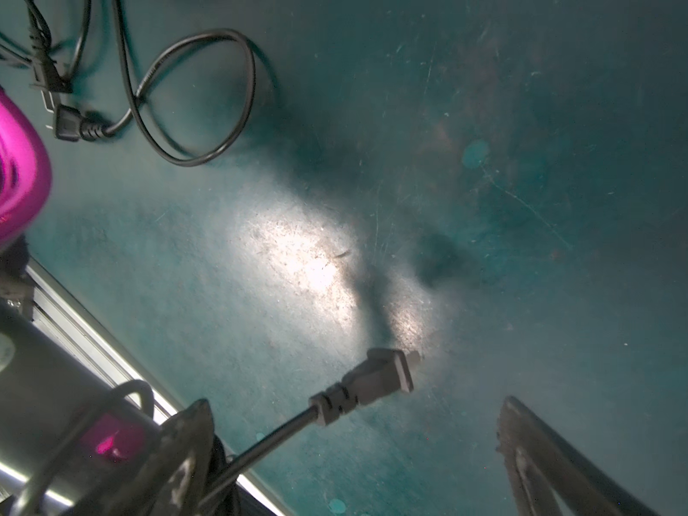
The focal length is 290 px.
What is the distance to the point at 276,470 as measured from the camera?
0.901 feet

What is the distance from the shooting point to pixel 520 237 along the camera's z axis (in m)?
0.158

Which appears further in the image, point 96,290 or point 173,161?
point 96,290

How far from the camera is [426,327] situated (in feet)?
0.623

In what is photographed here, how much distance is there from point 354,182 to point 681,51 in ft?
0.521

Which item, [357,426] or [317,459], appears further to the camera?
[317,459]

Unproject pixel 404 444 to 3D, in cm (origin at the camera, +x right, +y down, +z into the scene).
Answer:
(4.5, 12.8, 21.5)

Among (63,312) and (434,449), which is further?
(63,312)

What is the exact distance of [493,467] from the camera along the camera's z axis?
192 mm

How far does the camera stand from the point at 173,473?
0.262 feet

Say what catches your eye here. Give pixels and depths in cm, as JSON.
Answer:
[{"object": "handle", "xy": [41, 402], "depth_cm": 9.3}]

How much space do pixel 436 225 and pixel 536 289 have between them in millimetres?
64

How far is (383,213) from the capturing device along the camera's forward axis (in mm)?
185

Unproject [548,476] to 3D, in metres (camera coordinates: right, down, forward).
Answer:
(0.051, 0.051, 0.072)

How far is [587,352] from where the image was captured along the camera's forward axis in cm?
15.7

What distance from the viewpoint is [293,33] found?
184 millimetres

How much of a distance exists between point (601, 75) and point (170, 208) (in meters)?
0.306

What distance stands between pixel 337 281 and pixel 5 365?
0.505ft
